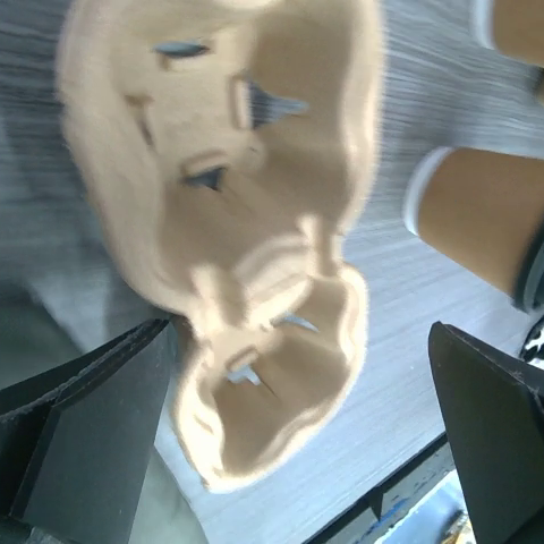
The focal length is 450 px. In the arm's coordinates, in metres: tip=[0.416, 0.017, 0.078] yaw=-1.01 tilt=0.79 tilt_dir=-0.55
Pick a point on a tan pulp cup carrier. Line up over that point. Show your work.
Tan pulp cup carrier: at (243, 255)
Going straight down, the gripper lands at: (262, 301)
Error right in the picture ≈ -0.004 m
Error up in the picture ≈ 0.019 m
Picture right, in the arm's axes = (cos(yaw), sin(yaw)) = (cos(-1.01), sin(-1.01)) = (0.532, -0.847)
Picture up, in the arm's axes = (-sin(yaw), cos(yaw)) = (0.847, 0.532)
Move = error right × picture right + error up × picture up = -0.004 × (0.532, -0.847) + 0.019 × (0.847, 0.532) = (0.014, 0.013) m
Target = tip + move = (0.416, 0.017) + (0.014, 0.013) = (0.430, 0.030) m
Length of the move = √(0.014² + 0.013²) = 0.019 m
Lined up before the move (within 0.02 m)? 0.019 < 0.02, so yes
